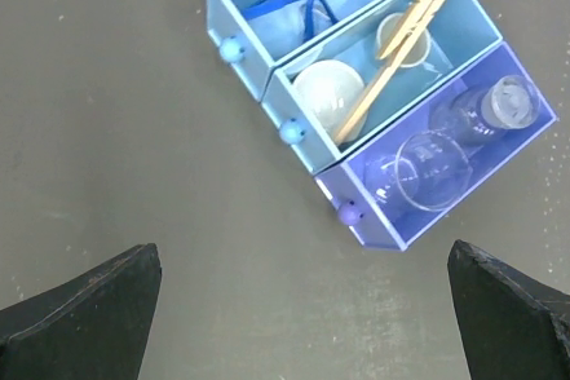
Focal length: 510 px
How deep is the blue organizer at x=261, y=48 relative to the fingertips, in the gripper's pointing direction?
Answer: 21.0 centimeters.
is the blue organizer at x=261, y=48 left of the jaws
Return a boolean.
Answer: True
